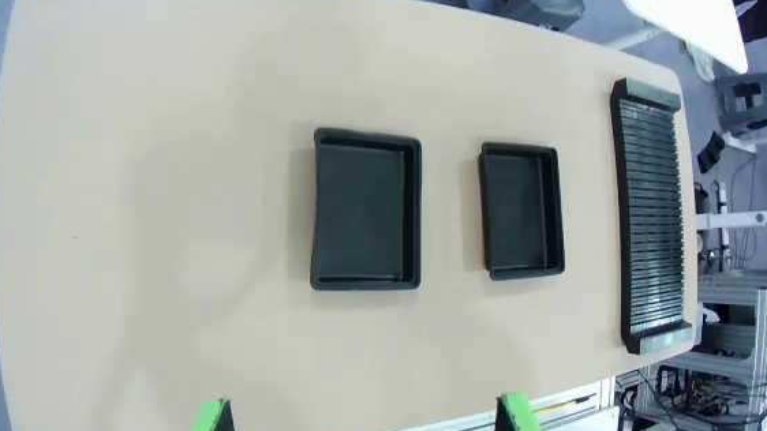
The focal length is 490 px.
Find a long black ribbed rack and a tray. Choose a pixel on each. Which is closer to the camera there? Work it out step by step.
Long black ribbed rack: pixel (647, 171), depth ≈ 77.6 cm
Tray: pixel (369, 173), depth ≈ 60.9 cm
Compare the depths: 60.9 < 77.6
Closer to the camera: tray
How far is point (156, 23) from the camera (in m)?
0.512
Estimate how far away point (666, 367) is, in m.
1.814
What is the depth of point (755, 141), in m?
2.408
